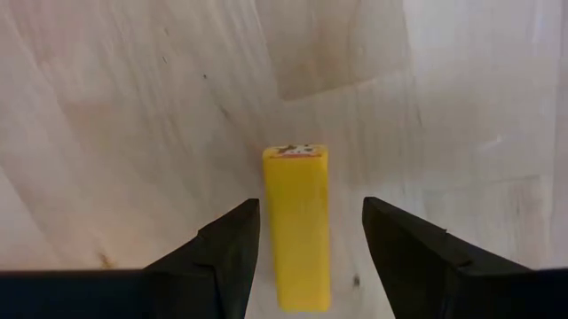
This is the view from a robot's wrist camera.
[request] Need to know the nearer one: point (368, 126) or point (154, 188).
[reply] Point (368, 126)
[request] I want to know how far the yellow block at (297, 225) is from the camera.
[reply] 11 cm
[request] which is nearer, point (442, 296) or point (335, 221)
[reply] Point (442, 296)
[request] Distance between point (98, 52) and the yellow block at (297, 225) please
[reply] 10 cm
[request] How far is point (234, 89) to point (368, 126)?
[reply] 5 cm
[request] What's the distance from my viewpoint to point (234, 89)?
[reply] 11 cm
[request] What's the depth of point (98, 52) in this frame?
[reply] 11 cm
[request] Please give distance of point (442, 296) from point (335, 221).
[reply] 6 cm
